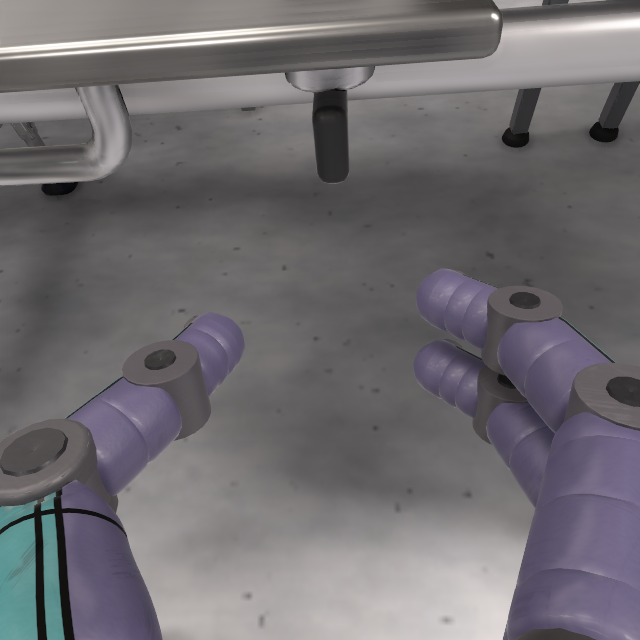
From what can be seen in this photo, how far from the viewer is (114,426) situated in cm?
6.9

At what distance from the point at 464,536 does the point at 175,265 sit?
0.817 metres

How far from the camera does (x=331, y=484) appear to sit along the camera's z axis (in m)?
0.848

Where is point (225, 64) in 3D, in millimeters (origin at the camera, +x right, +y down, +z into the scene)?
(-17, -47, 91)

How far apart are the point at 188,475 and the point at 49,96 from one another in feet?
2.581

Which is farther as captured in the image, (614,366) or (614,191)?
(614,191)

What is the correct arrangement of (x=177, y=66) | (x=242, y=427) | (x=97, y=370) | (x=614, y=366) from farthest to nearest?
(x=97, y=370) > (x=242, y=427) > (x=177, y=66) > (x=614, y=366)

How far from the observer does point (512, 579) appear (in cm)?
75.0

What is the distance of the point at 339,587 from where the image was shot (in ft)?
2.501

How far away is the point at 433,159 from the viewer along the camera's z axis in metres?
1.274

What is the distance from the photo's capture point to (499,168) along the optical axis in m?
1.237

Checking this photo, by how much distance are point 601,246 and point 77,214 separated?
4.103 ft

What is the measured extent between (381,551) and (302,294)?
1.731 ft

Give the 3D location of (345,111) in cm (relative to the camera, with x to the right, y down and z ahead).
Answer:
(0.6, -4.6, 10.9)

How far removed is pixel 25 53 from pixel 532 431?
0.358ft

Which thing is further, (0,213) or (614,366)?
(0,213)

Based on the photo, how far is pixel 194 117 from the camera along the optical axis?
1.456 metres

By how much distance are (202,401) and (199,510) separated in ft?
2.758

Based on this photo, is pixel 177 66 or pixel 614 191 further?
pixel 614 191

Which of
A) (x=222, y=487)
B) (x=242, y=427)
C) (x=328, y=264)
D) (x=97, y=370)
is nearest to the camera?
(x=222, y=487)

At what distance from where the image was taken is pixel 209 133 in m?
1.409

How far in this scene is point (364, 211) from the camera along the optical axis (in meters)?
1.193

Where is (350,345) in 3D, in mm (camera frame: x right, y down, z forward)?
(61, 51, 994)
